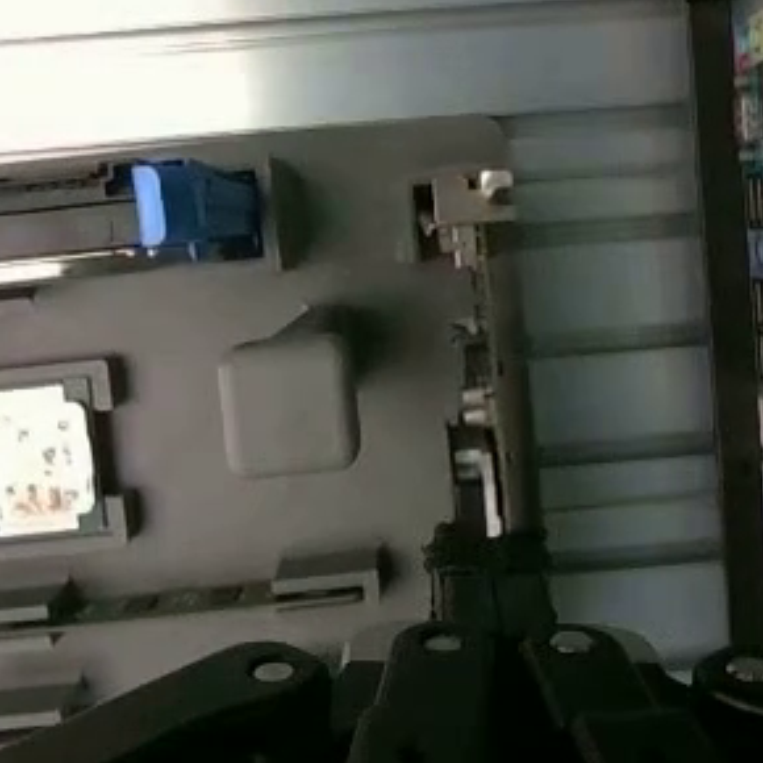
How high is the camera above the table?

37.1cm

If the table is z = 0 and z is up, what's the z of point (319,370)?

14.5cm

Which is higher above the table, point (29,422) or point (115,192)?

Point (115,192)

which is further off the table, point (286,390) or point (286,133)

Point (286,390)

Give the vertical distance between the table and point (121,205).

15.4cm

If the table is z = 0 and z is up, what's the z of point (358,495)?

0.0cm

